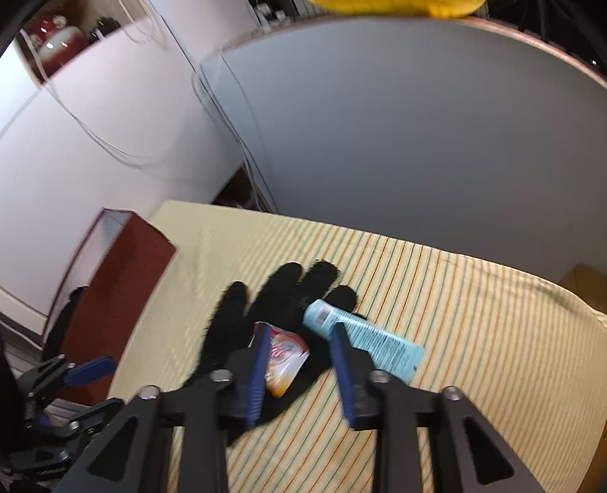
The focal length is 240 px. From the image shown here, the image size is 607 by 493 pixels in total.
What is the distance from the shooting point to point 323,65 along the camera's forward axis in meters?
0.335

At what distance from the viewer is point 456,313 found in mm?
167

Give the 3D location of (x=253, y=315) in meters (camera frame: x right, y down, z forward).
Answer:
(-0.044, 0.061, 0.207)

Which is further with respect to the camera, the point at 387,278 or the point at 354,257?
the point at 354,257

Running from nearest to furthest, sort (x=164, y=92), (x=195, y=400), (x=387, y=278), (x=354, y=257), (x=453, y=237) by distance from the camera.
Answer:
(x=195, y=400), (x=387, y=278), (x=354, y=257), (x=164, y=92), (x=453, y=237)

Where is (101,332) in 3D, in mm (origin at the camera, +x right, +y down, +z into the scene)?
(-279, 111, 235)

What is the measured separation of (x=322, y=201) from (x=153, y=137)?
463mm

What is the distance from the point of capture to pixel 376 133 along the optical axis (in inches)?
16.26

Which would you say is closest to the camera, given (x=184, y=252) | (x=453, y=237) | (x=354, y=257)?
(x=354, y=257)

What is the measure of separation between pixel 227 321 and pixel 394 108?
0.405 meters

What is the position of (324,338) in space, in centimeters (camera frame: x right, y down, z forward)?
(1.7, 7.1, 18.1)

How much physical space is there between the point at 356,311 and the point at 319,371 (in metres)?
0.058

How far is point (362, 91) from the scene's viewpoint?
1.148 feet

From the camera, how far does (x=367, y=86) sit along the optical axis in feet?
1.112

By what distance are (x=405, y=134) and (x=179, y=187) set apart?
0.484 meters

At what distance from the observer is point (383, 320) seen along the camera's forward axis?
18.5 centimetres

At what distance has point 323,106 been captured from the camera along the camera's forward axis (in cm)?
41.3

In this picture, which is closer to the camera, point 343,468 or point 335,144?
point 343,468

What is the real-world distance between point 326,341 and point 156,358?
0.206 meters

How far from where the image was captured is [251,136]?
56.7 centimetres

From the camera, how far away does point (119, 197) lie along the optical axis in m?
0.377

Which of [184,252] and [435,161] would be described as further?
[435,161]

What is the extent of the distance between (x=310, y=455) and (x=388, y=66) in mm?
485
